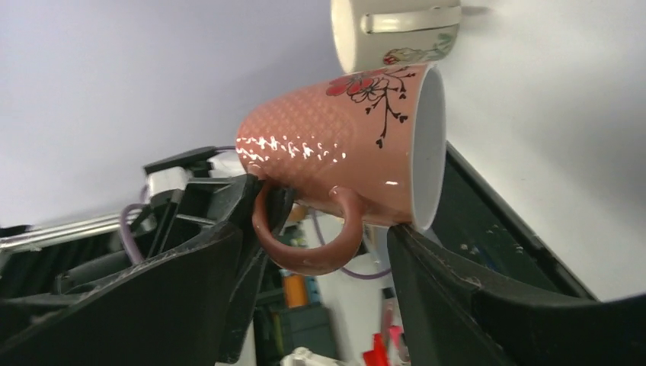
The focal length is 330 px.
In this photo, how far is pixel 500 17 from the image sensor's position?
0.909 feet

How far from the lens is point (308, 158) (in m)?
0.144

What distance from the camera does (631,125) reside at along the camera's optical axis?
194 mm

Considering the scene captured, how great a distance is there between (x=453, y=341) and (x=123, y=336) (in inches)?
2.79

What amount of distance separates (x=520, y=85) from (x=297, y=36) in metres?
0.495

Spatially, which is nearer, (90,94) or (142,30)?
(142,30)

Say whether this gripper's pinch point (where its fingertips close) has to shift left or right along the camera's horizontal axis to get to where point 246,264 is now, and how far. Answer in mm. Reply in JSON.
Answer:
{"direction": "left", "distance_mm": 36}

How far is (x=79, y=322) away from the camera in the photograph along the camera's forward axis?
0.163ft

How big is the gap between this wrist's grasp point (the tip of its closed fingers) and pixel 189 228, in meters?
0.098

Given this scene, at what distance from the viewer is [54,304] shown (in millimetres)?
43

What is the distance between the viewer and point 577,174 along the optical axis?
9.35 inches

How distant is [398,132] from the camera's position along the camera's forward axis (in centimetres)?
12.0

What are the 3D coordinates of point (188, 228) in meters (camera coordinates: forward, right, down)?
(0.205, -0.083, 0.029)

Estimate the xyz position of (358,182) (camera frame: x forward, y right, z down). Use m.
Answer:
(0.132, 0.015, 0.001)

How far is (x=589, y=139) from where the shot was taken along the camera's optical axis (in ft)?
0.731

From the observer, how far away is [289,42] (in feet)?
2.193

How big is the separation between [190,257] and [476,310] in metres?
0.072

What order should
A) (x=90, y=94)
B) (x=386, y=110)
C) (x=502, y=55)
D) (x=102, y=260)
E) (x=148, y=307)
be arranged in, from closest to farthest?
(x=148, y=307), (x=386, y=110), (x=102, y=260), (x=502, y=55), (x=90, y=94)

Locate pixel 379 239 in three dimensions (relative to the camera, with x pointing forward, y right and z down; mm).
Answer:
(830, 150, 148)

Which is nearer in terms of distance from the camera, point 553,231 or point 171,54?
point 553,231

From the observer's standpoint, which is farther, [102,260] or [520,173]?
[520,173]

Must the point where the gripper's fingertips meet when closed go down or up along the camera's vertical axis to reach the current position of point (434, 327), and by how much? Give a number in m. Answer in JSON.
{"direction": "down", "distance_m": 0.022}

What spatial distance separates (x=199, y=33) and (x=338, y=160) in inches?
23.85

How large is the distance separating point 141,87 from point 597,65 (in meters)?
0.714

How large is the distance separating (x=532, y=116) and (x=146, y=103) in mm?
689

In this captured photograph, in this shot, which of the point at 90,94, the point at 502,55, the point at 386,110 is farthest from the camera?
the point at 90,94

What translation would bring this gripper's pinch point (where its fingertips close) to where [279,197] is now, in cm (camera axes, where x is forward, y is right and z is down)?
(1.0, -1.8, -1.0)
